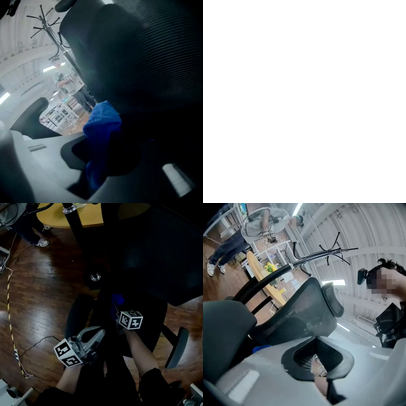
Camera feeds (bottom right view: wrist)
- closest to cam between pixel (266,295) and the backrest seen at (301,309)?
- the backrest seen at (301,309)
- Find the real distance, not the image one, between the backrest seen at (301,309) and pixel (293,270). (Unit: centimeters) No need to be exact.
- 269cm
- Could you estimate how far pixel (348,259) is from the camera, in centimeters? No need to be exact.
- 127cm
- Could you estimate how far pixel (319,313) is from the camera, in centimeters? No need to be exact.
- 41cm
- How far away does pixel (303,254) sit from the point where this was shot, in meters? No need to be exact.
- 2.37m
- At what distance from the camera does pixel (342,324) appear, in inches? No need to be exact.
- 123in
